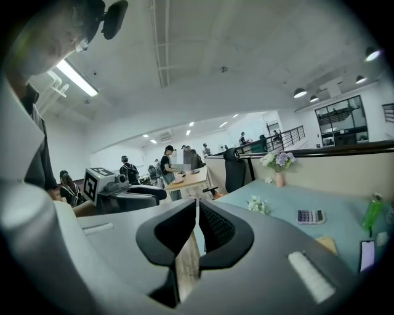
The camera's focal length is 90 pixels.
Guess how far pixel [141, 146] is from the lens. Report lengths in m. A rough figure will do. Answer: Around 5.1 m.
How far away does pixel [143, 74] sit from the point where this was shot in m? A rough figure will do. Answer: Around 1.7 m.
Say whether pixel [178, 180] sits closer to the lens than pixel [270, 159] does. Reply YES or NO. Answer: NO.
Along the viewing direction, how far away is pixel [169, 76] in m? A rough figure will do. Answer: Around 2.1 m.
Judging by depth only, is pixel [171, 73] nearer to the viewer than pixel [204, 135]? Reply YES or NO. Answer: YES.
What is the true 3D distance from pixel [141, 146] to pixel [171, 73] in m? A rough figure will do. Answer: Around 4.5 m.
